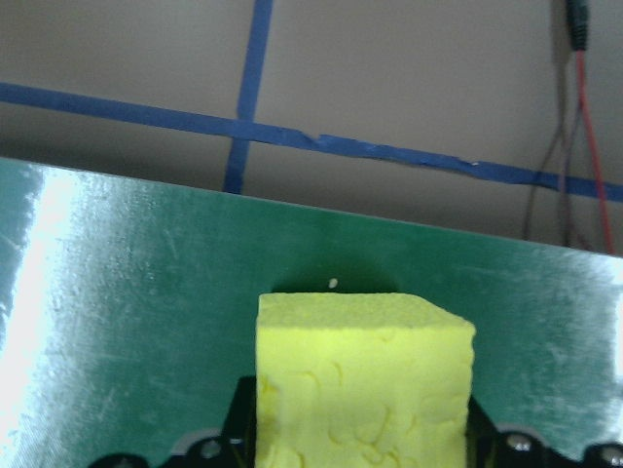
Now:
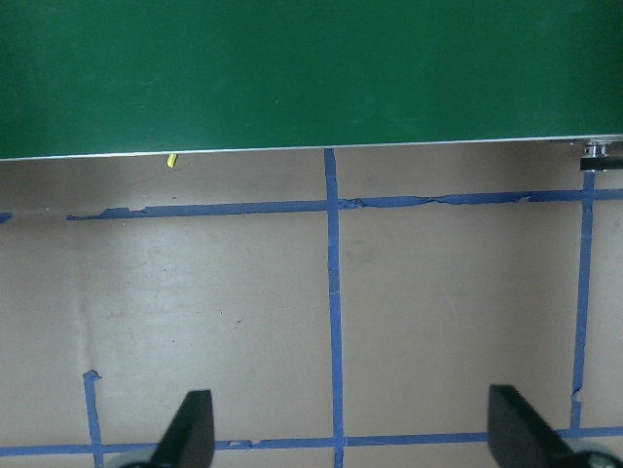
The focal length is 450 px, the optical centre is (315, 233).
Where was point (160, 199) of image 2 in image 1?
out of view
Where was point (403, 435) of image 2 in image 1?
out of view
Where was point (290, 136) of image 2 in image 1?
out of view
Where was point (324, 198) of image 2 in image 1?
out of view
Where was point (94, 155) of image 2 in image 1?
out of view
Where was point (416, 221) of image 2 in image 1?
out of view
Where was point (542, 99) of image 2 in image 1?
out of view
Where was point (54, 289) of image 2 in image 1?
out of view
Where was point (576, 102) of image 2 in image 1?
out of view
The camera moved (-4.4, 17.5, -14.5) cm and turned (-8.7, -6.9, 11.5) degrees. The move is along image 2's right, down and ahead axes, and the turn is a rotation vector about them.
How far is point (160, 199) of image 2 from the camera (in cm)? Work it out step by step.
Same point in image 1: out of view, so can't triangulate
Depth ≈ 42.4 cm
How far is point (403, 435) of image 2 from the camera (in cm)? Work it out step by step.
Same point in image 1: out of view, so can't triangulate
Depth ≈ 46.0 cm
